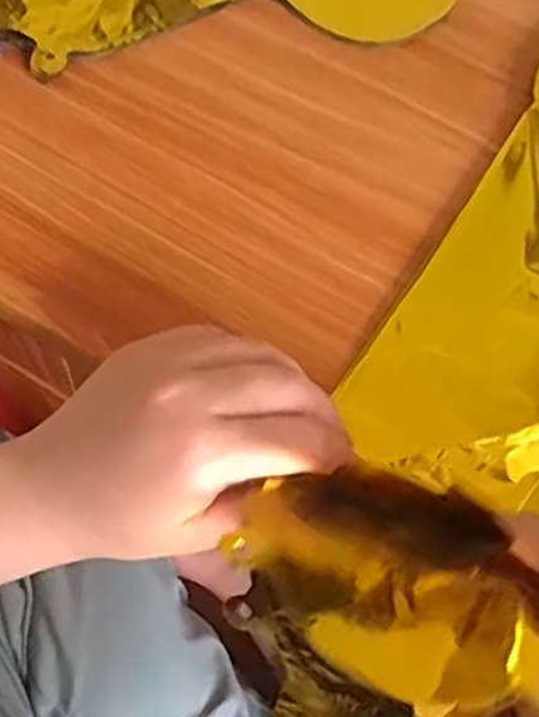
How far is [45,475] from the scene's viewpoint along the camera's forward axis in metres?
0.307

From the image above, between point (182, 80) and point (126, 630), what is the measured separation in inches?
12.16

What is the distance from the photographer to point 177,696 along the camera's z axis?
0.465 meters

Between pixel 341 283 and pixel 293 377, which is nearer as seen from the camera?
pixel 293 377

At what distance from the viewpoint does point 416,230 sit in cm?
39.0

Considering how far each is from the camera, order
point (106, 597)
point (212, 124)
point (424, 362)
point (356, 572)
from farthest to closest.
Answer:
1. point (106, 597)
2. point (212, 124)
3. point (424, 362)
4. point (356, 572)

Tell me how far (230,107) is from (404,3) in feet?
0.354

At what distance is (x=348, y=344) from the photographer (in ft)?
1.185

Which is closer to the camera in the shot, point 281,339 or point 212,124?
point 281,339

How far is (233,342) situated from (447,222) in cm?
13.6

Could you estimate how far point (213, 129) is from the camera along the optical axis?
411mm

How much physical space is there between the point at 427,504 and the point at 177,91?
0.845 ft

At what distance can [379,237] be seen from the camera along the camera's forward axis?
387mm

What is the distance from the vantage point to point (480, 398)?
0.346 m

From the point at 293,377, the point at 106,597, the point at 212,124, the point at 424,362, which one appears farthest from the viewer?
the point at 106,597

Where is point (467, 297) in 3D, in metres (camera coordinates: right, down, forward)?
(0.085, -0.024, 0.369)

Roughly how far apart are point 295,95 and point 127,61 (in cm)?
8.6

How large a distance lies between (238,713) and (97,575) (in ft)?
0.413

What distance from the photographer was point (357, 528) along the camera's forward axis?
10.42 inches

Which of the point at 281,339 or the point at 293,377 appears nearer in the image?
the point at 293,377

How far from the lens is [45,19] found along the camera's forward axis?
1.382 ft

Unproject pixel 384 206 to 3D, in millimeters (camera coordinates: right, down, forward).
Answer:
(52, -69, 396)

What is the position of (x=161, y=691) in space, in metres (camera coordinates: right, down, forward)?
(-0.066, 0.204, 0.460)
